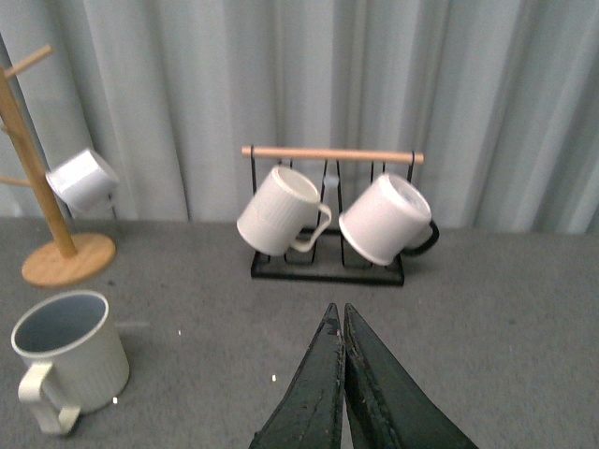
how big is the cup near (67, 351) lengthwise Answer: The estimate for the length of the cup near (67, 351) is 11.8 centimeters.
